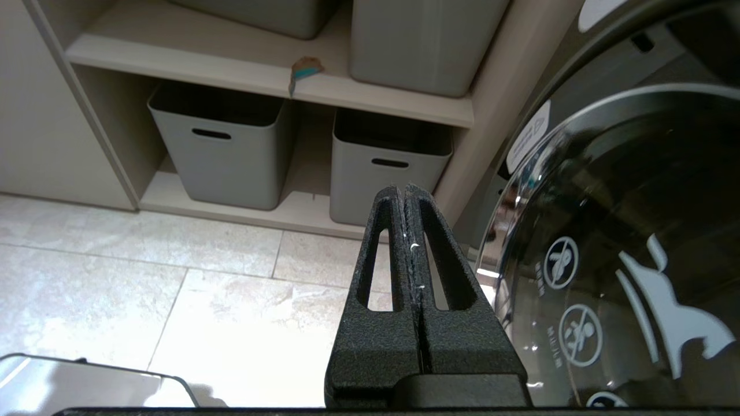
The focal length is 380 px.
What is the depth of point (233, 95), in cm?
101.6
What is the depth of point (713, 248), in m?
0.245
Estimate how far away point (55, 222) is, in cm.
91.4
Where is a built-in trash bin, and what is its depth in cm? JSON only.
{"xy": [389, 152], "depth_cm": 77.5}
